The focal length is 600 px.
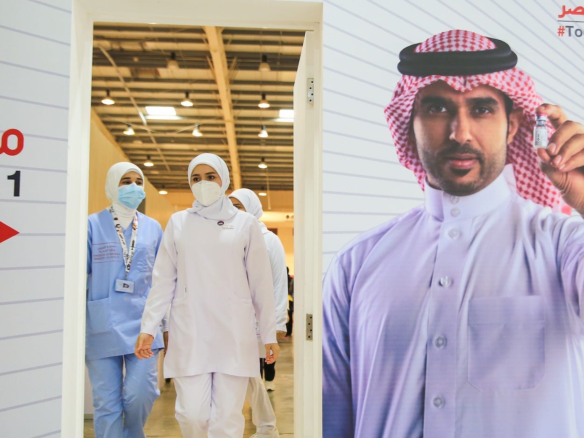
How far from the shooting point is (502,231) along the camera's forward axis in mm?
2394

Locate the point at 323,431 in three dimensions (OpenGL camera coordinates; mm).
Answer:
(122, -834, -2300)

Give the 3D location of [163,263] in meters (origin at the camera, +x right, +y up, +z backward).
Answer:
(-0.63, -0.22, -2.94)

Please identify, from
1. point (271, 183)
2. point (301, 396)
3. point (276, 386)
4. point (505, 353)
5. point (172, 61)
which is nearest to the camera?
point (505, 353)

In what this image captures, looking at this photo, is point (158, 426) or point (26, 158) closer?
point (26, 158)

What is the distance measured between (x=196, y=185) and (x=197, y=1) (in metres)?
0.91

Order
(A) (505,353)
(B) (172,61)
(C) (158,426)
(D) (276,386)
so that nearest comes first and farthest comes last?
1. (A) (505,353)
2. (C) (158,426)
3. (D) (276,386)
4. (B) (172,61)

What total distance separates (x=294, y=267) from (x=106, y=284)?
3.46ft

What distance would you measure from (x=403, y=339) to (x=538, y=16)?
4.83 feet

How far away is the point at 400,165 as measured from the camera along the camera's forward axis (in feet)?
7.91

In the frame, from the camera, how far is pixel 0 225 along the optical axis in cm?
231

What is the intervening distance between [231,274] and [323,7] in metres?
1.28

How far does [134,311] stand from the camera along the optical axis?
126 inches

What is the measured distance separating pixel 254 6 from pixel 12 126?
1.05m

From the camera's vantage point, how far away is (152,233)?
3447mm

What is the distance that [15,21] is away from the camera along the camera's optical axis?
2.36m

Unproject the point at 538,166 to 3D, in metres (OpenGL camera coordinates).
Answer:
(1.02, 0.22, -2.44)

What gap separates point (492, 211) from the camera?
2.39 metres

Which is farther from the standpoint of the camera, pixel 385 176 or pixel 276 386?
pixel 276 386

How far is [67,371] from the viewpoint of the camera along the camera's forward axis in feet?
7.62

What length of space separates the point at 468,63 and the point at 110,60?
707 cm

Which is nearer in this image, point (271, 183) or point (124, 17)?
point (124, 17)

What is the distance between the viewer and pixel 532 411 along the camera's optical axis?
7.61 feet
